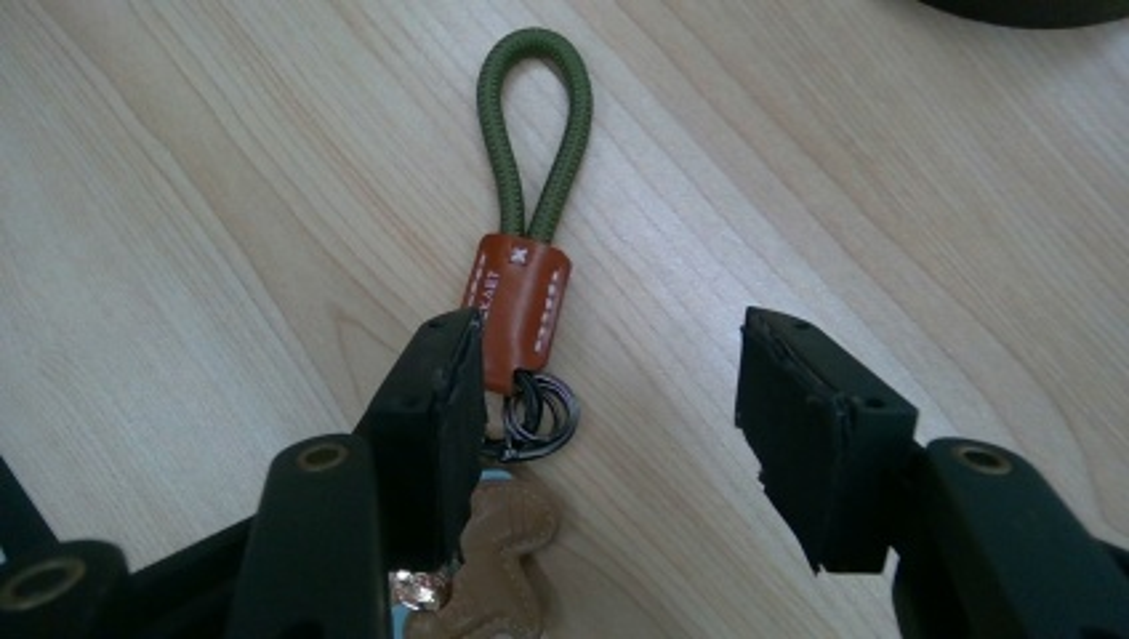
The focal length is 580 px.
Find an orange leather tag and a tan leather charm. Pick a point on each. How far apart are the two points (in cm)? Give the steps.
Orange leather tag: at (520, 272), depth: about 14.8 cm
Tan leather charm: at (491, 608), depth: about 14.8 cm
Offset across the image: about 8.6 cm
Depth offset = 14.8 - 14.8 = 0.0 cm
Straight-line distance = sqrt(offset across the image^2 + depth offset^2) = sqrt(8.6^2 + 0.0^2) = 8.6 cm
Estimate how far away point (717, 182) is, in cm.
16.4
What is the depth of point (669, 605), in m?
0.152
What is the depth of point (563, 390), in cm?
15.5
